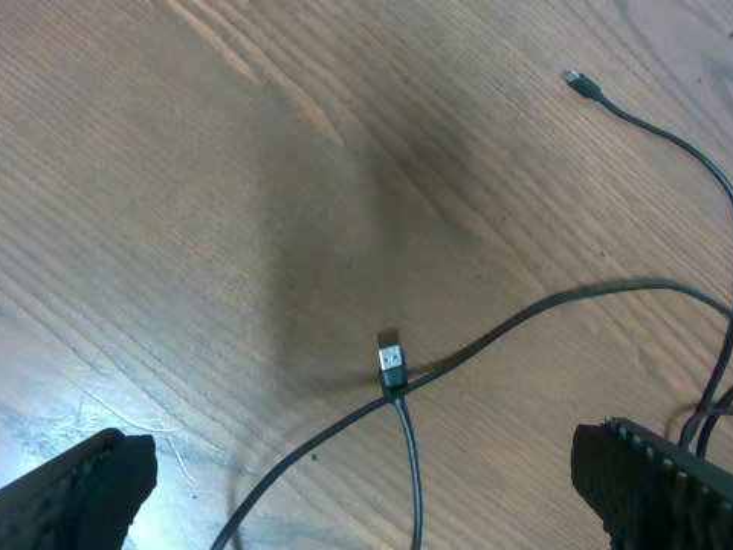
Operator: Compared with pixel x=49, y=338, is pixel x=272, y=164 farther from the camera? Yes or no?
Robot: yes
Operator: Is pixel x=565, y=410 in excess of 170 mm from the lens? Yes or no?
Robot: yes
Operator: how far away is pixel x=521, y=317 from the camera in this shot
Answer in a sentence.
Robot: Pixel x=521, y=317 sits about 314 mm away.
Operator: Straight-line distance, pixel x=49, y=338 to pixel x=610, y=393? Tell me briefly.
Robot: Somewhere around 330 mm.
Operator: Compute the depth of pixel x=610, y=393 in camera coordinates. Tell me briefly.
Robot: Looks like 323 mm.
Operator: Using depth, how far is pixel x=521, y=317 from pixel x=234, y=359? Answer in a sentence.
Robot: It comes to 177 mm.
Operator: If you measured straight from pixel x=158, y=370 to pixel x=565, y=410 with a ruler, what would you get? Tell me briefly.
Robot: Estimated: 243 mm.
